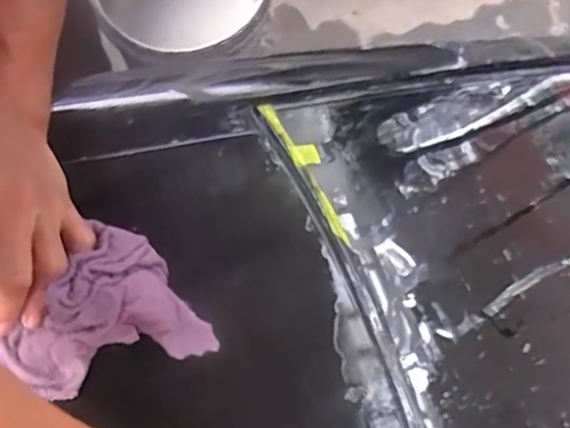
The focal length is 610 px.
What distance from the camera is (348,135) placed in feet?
1.741

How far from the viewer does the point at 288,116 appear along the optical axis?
51.6 centimetres

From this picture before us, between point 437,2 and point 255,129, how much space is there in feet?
5.559

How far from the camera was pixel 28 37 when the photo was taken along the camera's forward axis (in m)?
0.405

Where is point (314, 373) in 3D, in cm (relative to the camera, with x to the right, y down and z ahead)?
(2.1, 11.5, 43.9)

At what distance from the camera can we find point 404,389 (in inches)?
17.59

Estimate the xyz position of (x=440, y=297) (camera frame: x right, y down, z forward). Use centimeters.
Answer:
(12.1, 6.7, 49.3)

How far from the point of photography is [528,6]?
1985 mm

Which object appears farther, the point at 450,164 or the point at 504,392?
the point at 450,164

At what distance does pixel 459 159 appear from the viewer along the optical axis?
1.859ft

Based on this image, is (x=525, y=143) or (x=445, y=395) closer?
(x=445, y=395)

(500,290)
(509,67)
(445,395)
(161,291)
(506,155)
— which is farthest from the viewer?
(509,67)

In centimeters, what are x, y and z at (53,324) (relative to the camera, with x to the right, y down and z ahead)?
(-14.7, 7.0, 37.3)

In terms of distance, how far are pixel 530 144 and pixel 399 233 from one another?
0.643 feet

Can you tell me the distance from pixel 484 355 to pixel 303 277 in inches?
6.15

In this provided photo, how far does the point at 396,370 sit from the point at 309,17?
5.703 feet

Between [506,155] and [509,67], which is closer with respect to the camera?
[506,155]

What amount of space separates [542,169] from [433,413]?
278 mm

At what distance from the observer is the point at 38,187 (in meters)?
0.387

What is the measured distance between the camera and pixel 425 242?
1.680 ft

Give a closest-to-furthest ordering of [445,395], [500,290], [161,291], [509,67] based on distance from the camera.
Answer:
[161,291], [445,395], [500,290], [509,67]

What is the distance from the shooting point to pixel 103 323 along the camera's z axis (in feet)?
1.247

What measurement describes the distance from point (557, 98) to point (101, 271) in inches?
20.14
